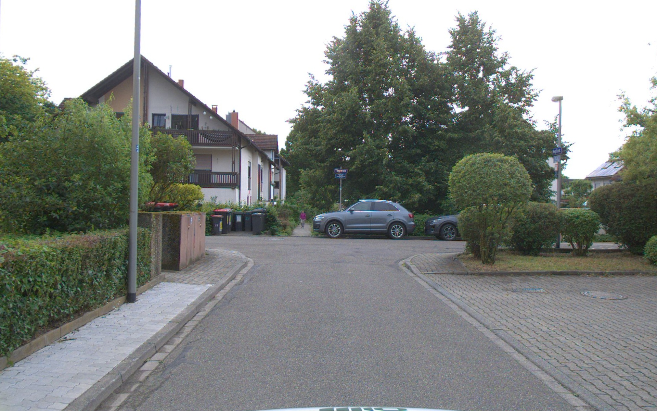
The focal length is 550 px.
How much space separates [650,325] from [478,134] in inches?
798

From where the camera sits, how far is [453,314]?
765cm

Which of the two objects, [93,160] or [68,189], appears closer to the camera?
[68,189]

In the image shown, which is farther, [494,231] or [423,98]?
[423,98]

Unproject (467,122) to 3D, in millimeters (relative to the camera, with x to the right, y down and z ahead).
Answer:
(6623, -3778, 27322)

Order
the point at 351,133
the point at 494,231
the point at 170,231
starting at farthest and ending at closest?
the point at 351,133
the point at 494,231
the point at 170,231

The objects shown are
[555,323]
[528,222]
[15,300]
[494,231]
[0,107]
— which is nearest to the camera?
[15,300]

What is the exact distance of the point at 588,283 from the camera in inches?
438

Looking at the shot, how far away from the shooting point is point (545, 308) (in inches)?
337

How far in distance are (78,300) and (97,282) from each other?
21.4 inches

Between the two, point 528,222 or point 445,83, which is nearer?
point 528,222

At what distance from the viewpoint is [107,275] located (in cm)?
701

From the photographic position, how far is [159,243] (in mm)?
9538

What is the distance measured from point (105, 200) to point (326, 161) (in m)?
21.5

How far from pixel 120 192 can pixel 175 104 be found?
1325 inches

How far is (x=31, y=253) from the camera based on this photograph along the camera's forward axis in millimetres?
5069

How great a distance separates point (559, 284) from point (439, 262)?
3.26 meters

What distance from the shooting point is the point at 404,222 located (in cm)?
2294

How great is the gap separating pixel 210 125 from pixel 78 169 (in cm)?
3341

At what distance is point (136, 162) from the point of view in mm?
7700

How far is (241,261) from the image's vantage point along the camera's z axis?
524 inches

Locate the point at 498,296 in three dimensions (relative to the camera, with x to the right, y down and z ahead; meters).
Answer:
(2.82, 1.54, 9.50)

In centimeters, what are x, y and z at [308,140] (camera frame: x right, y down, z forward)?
(-131, -305, 2892)
